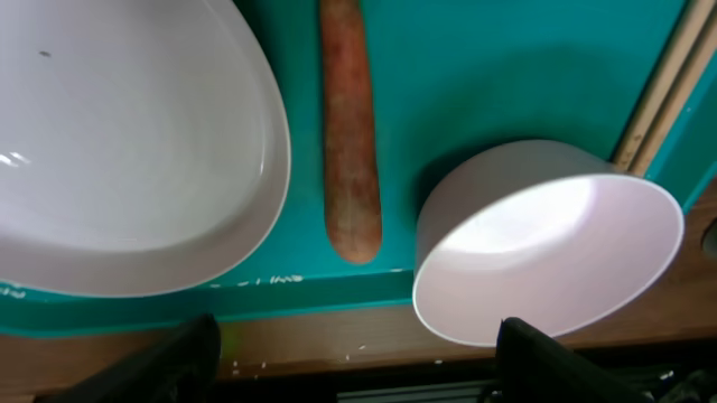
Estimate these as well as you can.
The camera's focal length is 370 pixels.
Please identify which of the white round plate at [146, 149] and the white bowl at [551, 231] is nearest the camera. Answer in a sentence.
Between the white bowl at [551, 231] and the white round plate at [146, 149], the nearer to the camera turns out to be the white round plate.
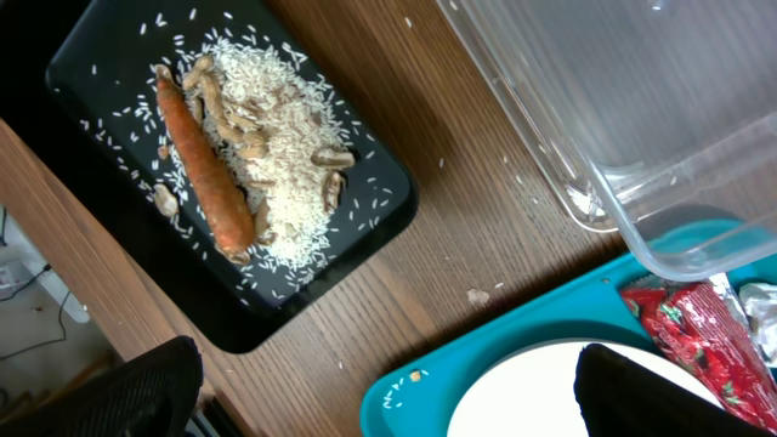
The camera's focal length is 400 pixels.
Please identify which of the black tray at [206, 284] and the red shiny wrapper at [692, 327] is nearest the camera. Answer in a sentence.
Between the red shiny wrapper at [692, 327] and the black tray at [206, 284], the nearer to the camera turns out to be the red shiny wrapper.
